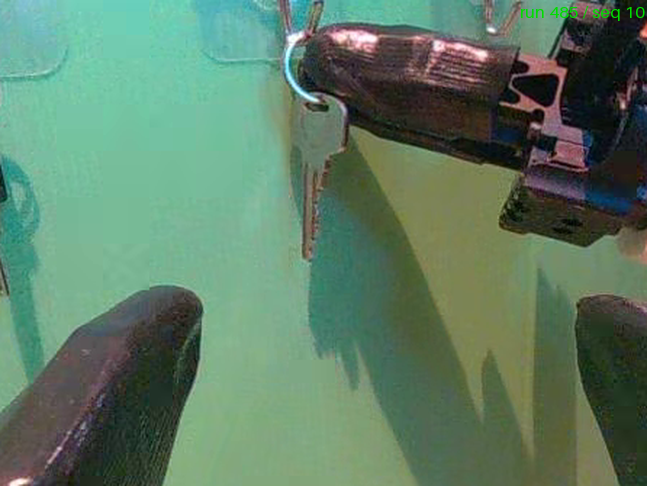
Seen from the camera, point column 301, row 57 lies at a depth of 18.2 cm.
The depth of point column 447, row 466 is 26.3 cm.
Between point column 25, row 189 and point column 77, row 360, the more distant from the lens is point column 25, row 189.
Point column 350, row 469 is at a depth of 22.9 cm.
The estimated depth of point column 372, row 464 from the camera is 23.5 cm.
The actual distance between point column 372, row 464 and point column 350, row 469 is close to 1.1 cm.
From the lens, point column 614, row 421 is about 8.9 cm away.
